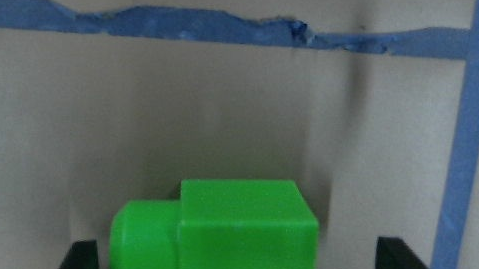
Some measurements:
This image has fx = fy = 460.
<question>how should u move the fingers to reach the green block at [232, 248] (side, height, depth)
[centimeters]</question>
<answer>Roughly 0 cm left, 2 cm up and 4 cm back.</answer>
